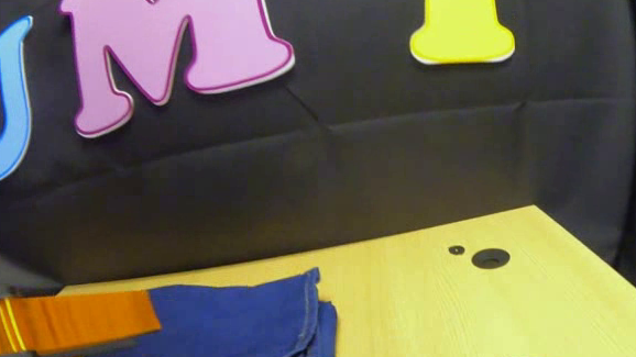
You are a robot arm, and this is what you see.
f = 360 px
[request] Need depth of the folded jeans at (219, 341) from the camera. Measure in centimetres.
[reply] It's roughly 38.4 centimetres from the lens.
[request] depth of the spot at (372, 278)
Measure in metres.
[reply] Estimated at 0.475 metres.
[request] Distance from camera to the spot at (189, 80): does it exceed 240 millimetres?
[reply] Yes.
